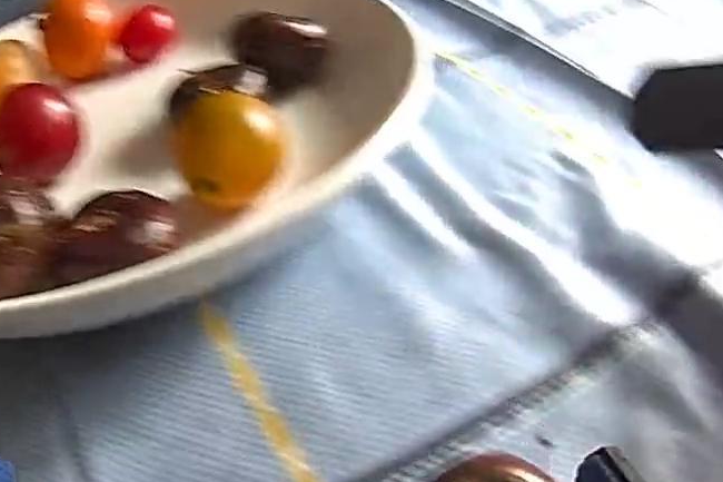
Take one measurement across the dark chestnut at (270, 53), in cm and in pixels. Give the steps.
Real size ≈ 3.9 cm
Endpoints: (231, 46), (325, 63)
Apparent size = √((325 − 231)² + (63 − 46)²) = 96 px
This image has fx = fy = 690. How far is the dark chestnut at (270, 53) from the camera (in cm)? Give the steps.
Depth = focal length × real size / apparent size = 690 × 3.9 / 96 = 28.0 cm
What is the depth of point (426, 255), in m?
0.213
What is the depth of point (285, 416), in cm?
17.6
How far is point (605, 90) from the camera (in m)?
0.273
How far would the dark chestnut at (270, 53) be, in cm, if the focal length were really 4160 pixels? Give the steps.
Depth = focal length × real size / apparent size = 4160 × 3.9 / 96 = 169.0 cm
